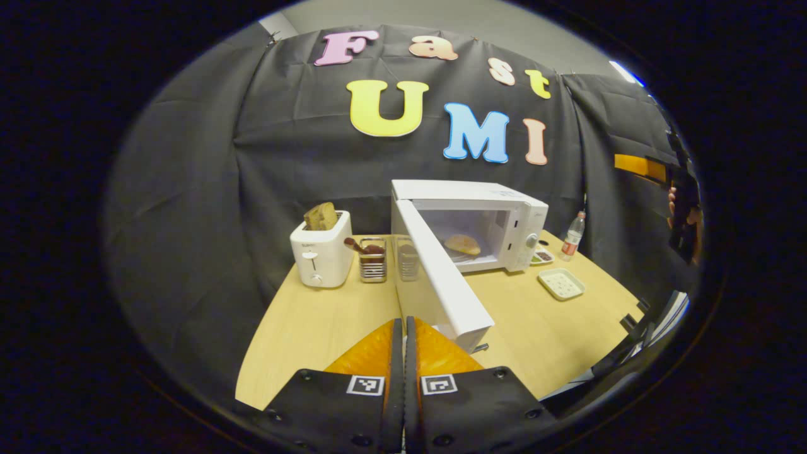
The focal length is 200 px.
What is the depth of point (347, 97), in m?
0.615
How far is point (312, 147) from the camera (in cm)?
65.4
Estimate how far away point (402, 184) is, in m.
0.599
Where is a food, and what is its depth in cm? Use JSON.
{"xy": [462, 243], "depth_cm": 63.8}
